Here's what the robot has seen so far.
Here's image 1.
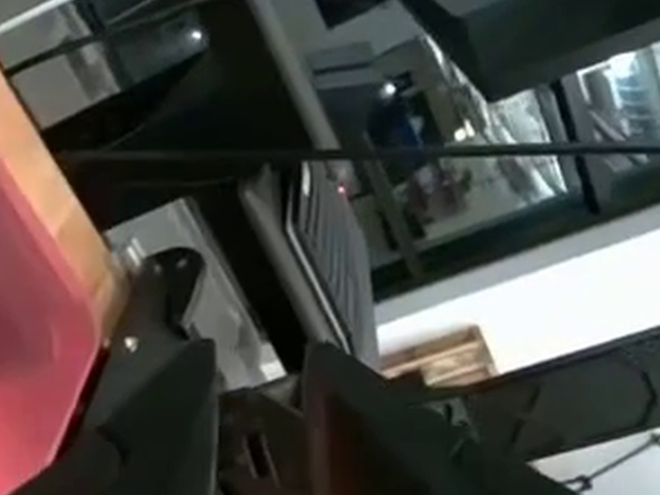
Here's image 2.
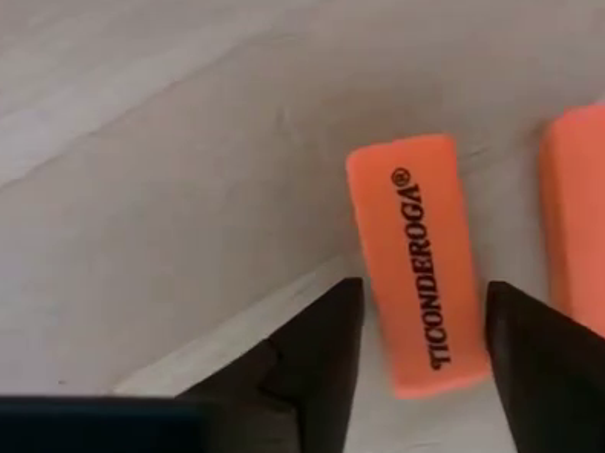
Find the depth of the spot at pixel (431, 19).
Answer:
97mm
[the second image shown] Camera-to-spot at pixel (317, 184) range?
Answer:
105mm
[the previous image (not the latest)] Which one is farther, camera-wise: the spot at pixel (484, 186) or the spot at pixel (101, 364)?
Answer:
The spot at pixel (484, 186)
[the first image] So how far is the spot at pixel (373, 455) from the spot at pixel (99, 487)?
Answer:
28mm
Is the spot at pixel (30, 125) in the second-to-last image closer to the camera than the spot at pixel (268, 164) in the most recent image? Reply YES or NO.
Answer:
NO
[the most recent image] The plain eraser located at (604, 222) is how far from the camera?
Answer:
95mm
